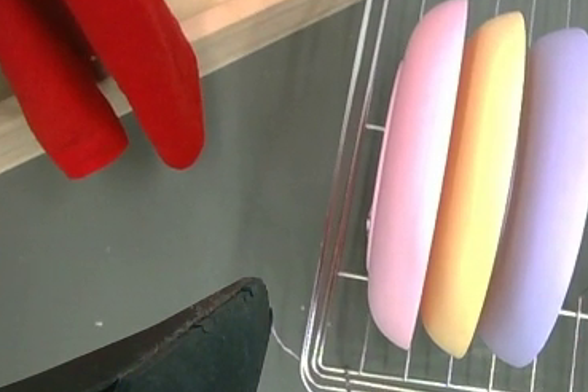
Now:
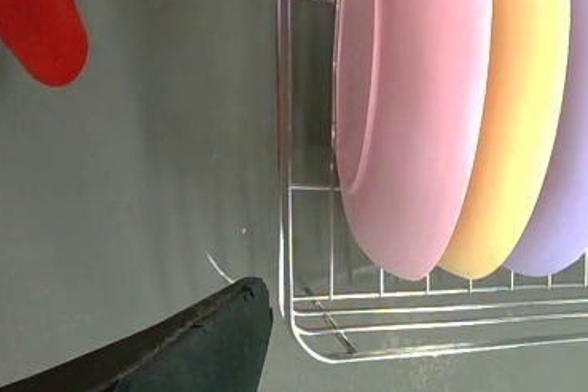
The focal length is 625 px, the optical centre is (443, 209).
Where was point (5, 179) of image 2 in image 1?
[138, 241]
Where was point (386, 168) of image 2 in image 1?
[378, 241]
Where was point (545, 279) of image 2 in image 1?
out of view
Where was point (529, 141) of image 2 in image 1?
[481, 226]
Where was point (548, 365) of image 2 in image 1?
out of view
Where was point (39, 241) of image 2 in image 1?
[148, 291]
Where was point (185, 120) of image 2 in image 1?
[274, 214]
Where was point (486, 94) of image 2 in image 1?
[451, 188]
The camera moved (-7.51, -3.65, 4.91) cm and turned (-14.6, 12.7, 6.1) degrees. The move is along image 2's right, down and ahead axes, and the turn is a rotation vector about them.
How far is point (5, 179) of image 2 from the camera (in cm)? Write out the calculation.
In image 1: (138, 241)
Lens distortion: too large to triangulate
Depth by eye ≈ 31.1 cm
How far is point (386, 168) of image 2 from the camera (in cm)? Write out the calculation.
In image 1: (378, 241)
Lens distortion: small
Corrected for the turn = (378, 241) rotated by (14.6, -12.7, -6.1) degrees = (224, 92)
Parallax in x = 224 − 386 = -162 px
Pixels from centre = 224 − 443 = -219 px
Depth = (focal length × move right − pixels from centre × move ahead) / parallax = (625 × (-7.51) − (-219) × 4.91) / (-162) = (-4693.75 − (-1075.29)) / (-162) = -3618.46 / (-162) = 22.3 cm
